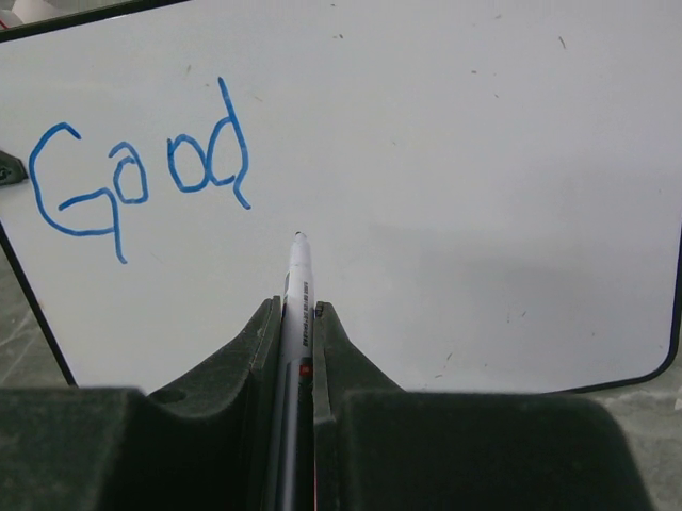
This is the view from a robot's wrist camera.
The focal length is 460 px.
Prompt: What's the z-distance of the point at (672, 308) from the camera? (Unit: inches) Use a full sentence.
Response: Looking through the camera, the point at (672, 308) is about 12.5 inches away.

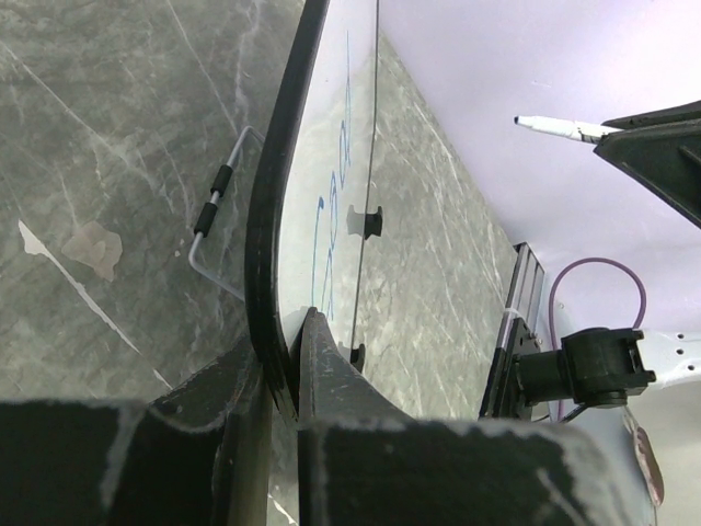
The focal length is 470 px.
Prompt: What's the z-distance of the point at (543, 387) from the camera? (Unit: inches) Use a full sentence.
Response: Looking through the camera, the point at (543, 387) is about 24.3 inches away.

